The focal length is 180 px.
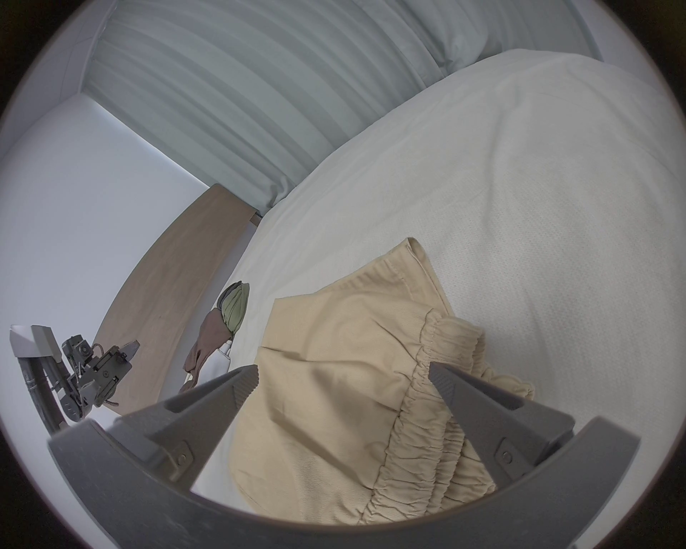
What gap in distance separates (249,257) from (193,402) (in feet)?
2.87

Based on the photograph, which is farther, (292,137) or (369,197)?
(292,137)

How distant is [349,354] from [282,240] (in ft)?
1.59

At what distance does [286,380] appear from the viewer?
0.497 ft

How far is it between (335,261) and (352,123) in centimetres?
100.3

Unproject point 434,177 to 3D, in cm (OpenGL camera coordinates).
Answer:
(11.8, 12.5, -20.7)

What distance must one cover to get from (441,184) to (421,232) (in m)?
0.07

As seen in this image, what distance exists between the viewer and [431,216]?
17.6 centimetres

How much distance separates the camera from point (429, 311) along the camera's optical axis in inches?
4.56

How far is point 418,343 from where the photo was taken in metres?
0.11

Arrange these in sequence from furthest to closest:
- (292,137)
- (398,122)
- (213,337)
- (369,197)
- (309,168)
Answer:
1. (309,168)
2. (292,137)
3. (398,122)
4. (213,337)
5. (369,197)

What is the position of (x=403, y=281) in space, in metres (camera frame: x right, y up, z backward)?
(0.048, -0.005, -0.140)

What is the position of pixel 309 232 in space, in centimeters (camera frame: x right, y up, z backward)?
(-7.4, 9.8, -41.6)

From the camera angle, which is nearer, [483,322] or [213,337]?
[483,322]

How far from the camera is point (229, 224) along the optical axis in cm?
112.9

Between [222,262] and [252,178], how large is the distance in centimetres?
61.0

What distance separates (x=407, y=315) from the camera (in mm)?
120

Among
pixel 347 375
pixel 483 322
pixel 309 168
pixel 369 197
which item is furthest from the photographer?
pixel 309 168

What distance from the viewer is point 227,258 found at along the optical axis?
105.7 cm

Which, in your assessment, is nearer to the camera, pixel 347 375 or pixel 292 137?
pixel 347 375

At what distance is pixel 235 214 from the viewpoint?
1189 millimetres

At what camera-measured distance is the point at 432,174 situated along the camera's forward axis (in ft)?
0.70

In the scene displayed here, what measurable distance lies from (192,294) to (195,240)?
337mm
